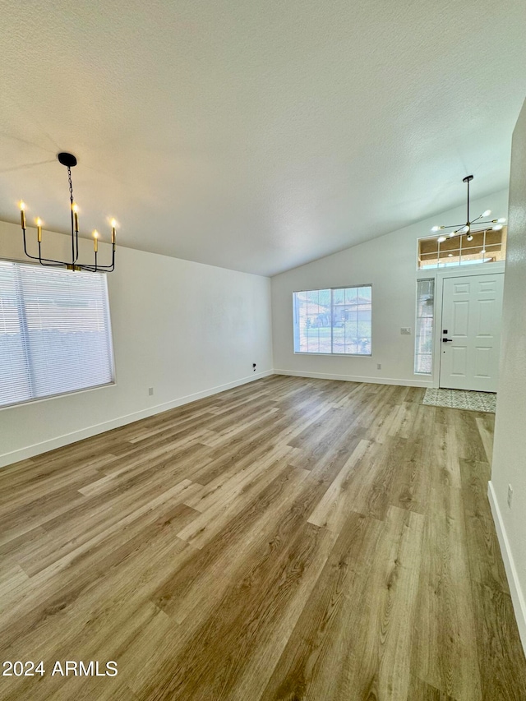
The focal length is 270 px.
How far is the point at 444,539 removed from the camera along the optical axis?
1683mm

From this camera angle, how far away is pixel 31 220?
9.05 feet

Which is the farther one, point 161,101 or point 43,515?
point 43,515

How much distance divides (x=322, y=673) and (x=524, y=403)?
1.49m

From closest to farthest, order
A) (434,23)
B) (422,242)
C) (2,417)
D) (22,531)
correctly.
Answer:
(434,23) → (22,531) → (2,417) → (422,242)

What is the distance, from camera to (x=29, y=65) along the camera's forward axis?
141cm

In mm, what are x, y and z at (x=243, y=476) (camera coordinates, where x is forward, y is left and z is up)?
(2418, 174, -1132)

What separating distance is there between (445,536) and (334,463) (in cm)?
101

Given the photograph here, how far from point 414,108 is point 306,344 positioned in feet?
15.8

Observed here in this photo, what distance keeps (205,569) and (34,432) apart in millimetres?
2646

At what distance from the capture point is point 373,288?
5.57 m

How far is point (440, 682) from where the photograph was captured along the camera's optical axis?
100cm

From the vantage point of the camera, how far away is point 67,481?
2.46 metres

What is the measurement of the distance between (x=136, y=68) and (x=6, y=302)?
99.4 inches

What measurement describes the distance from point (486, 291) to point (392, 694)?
5447 millimetres

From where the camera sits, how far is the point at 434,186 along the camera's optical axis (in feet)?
11.9

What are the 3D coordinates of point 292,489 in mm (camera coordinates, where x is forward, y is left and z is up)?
(2219, -248, -1148)

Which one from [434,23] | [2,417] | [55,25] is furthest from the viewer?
[2,417]

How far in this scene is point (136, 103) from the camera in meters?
1.71

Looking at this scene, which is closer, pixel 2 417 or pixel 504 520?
pixel 504 520

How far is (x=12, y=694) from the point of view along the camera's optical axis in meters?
1.01

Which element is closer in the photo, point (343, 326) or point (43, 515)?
point (43, 515)

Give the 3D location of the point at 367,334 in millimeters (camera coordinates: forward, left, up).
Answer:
(5770, -2252, 336)
